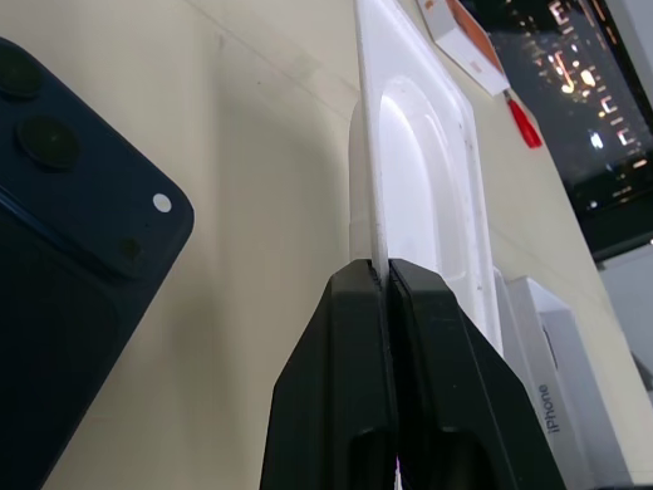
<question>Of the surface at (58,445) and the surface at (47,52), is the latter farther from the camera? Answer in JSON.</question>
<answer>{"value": true}</answer>
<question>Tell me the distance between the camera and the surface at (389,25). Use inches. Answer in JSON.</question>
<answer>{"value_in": 6.3}</answer>
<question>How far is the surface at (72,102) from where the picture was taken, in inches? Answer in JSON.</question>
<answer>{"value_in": 5.8}</answer>
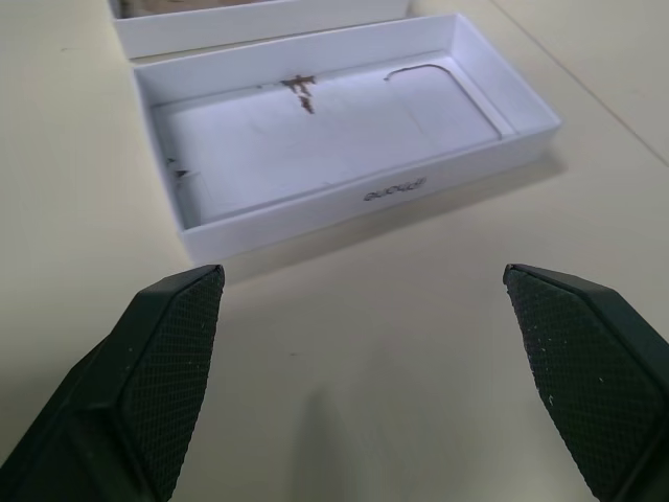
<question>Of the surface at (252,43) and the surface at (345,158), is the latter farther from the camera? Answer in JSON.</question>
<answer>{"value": false}</answer>
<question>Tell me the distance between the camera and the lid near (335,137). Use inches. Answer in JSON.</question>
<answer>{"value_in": 8.9}</answer>
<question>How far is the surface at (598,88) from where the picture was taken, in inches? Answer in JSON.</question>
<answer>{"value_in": 10.8}</answer>
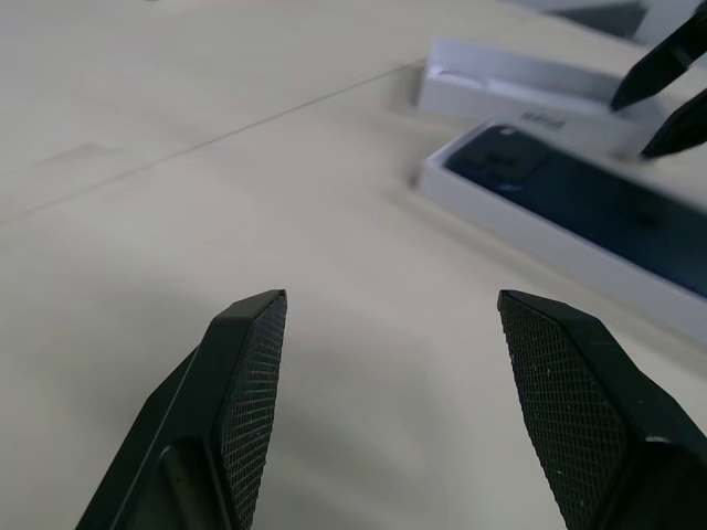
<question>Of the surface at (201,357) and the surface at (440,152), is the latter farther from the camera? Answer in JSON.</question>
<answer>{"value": true}</answer>
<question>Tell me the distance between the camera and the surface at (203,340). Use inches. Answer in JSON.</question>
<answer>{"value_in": 2.8}</answer>
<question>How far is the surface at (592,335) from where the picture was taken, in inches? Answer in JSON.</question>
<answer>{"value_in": 2.8}</answer>
